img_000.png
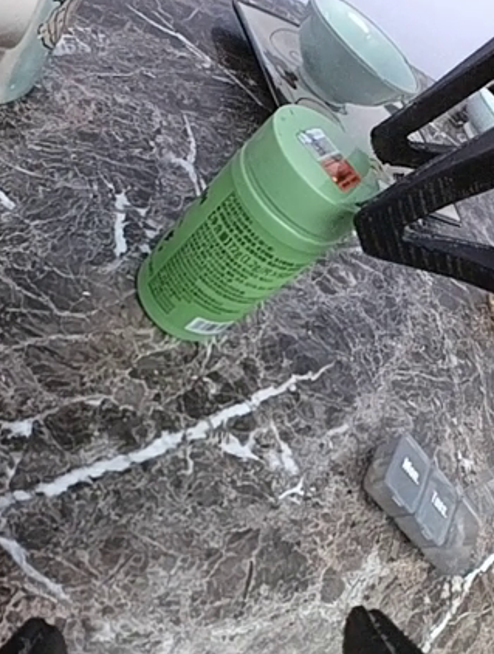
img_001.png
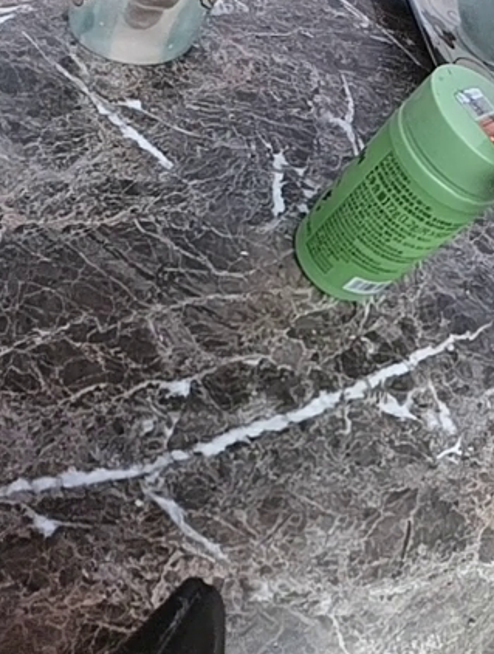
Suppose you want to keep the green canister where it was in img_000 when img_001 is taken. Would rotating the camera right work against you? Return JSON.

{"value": "no"}

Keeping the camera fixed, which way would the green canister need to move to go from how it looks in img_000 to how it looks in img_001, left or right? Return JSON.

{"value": "right"}

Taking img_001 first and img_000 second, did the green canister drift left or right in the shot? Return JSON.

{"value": "left"}

